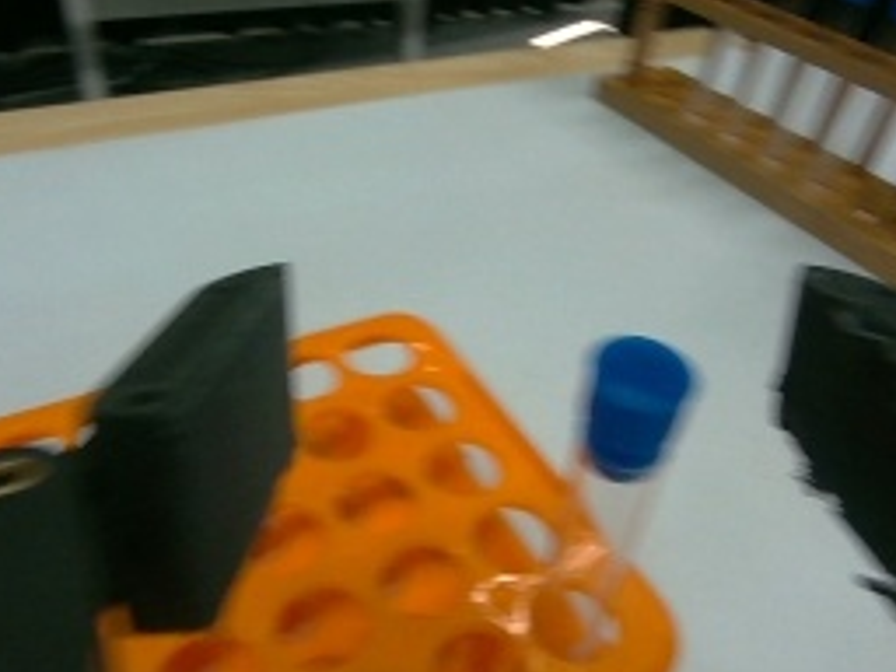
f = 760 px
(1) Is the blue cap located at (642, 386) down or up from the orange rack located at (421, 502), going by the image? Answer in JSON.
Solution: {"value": "up"}
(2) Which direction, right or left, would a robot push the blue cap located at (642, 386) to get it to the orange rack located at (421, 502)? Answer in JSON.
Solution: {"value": "left"}
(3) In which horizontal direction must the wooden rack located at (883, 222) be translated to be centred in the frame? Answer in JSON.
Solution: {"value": "left"}
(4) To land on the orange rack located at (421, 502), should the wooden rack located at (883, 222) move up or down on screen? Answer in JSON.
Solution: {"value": "down"}
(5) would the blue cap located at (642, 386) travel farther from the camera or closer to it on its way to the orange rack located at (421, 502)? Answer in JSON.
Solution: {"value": "farther"}
